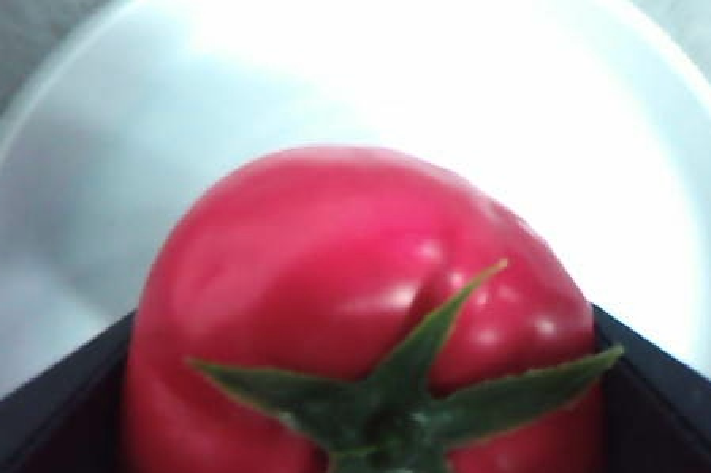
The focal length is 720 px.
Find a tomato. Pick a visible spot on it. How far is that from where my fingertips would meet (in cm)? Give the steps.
Where the fingertips would meet: pixel (372, 323), depth ≈ 12.3 cm
Tomato: pixel (307, 268), depth ≈ 8.6 cm
Forward = object depth − fingertip depth = 8.6 − 12.3 = -3.7 cm
Right of the fingertips ≈ -0.8 cm
Down from the fingertips ≈ -1.6 cm
Total distance = √(forward² + right² + down²) = √((-3.7)² + (-0.8)² + (-1.6)²) = 4.1 cm
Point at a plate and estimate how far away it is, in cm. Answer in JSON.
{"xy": [441, 40], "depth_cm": 18.4}
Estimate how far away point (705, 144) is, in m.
0.18
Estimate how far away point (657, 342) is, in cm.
18.2
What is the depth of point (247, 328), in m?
0.09
